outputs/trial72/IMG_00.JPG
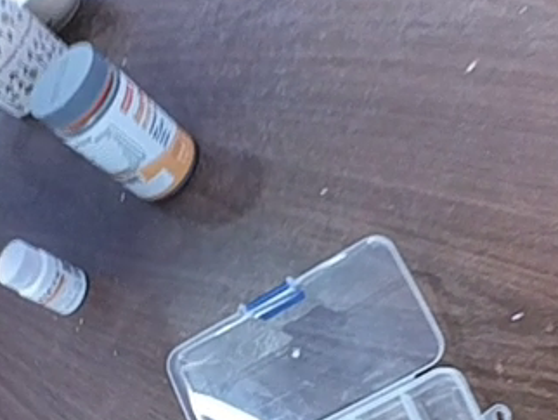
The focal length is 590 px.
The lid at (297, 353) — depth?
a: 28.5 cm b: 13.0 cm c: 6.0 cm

a

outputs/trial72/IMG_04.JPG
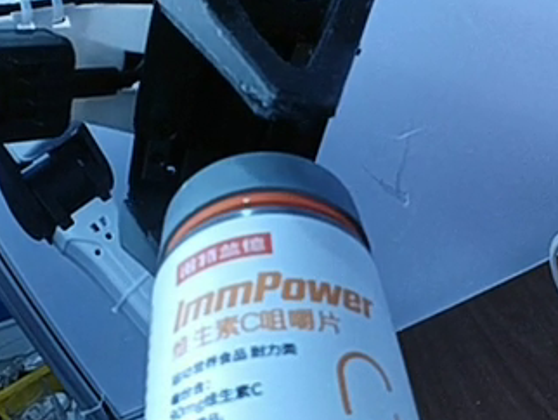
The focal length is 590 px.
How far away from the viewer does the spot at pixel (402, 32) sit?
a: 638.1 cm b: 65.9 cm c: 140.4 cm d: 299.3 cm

b

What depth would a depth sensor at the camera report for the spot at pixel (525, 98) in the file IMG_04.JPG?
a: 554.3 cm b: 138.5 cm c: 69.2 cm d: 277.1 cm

c

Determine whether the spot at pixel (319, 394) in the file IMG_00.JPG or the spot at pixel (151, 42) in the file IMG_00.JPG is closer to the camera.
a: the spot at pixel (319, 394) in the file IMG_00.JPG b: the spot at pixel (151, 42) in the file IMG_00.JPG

a

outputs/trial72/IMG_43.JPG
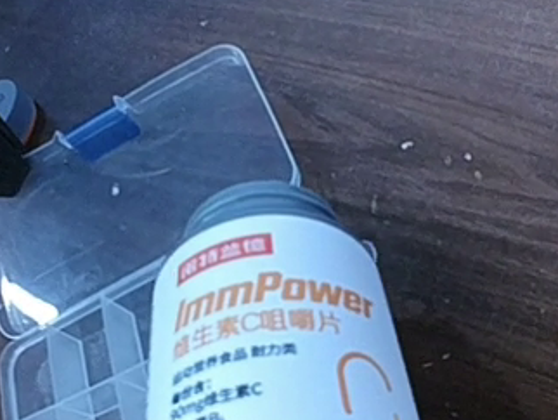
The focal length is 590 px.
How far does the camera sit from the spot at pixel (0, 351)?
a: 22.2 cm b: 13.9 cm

a

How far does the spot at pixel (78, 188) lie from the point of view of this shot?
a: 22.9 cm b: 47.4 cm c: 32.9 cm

a

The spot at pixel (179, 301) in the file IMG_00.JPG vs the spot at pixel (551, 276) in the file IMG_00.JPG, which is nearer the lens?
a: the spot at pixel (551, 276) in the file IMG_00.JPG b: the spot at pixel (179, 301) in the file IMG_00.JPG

a

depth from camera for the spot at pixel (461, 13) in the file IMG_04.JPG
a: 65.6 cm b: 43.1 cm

a

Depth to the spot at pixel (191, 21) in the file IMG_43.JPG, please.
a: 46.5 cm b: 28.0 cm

b

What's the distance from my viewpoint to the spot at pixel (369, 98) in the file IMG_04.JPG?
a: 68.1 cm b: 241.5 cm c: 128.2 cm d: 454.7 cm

a

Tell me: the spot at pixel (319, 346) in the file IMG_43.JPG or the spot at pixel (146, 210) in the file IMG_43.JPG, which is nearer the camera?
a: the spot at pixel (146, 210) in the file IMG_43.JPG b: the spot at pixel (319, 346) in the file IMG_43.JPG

b

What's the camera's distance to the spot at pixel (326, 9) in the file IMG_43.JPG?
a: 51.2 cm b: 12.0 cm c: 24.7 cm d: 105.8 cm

c

